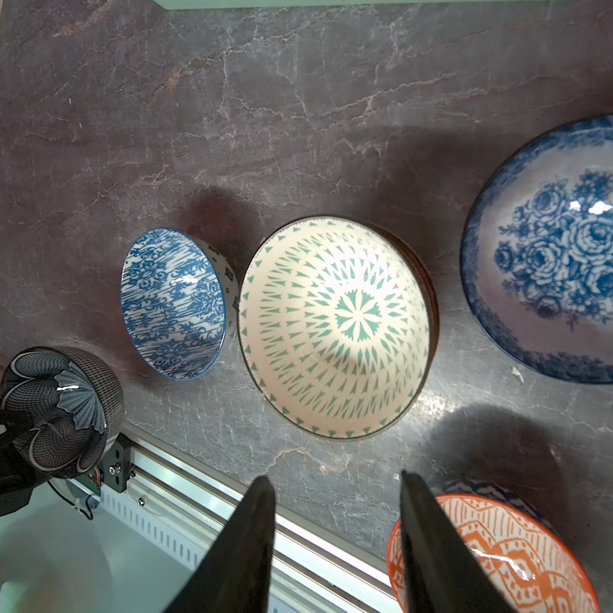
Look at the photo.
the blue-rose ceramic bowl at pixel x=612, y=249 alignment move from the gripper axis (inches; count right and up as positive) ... (6.3, 0.9)
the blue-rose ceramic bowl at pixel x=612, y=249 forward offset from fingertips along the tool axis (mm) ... 128
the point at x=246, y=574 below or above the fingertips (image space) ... below
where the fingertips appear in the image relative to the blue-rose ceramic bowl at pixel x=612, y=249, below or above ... below
